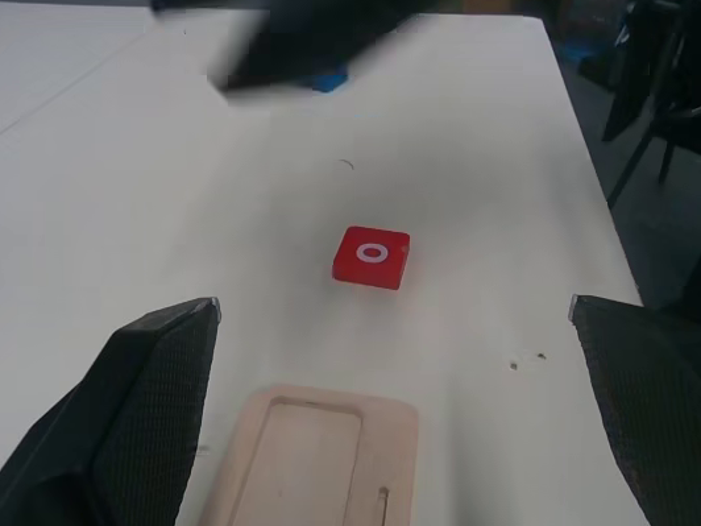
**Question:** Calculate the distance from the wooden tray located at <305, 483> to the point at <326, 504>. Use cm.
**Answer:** 1.0 cm.

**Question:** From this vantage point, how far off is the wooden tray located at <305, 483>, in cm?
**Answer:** 17.8 cm.

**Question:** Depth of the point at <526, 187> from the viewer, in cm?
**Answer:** 32.8 cm.

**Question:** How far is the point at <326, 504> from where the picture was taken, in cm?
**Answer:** 17.3 cm.

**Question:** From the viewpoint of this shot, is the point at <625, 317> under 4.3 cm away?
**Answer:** No.

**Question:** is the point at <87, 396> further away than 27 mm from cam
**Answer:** Yes.

